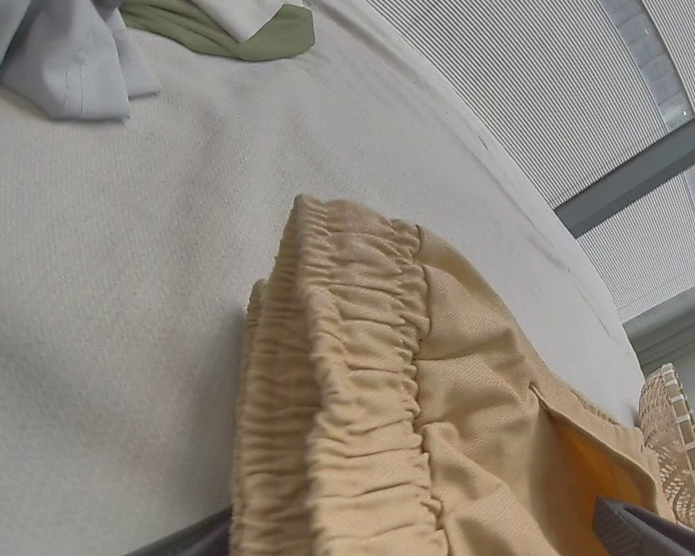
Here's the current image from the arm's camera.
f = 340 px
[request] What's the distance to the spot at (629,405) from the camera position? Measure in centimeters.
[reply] 37.4 centimeters
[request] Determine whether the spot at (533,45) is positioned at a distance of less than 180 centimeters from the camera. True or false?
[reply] True
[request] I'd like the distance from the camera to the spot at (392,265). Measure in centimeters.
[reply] 8.2 centimeters
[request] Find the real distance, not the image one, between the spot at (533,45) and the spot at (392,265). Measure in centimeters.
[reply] 124.0 centimeters
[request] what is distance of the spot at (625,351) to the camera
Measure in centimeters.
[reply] 63.3 centimeters
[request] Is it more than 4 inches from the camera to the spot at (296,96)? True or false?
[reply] True
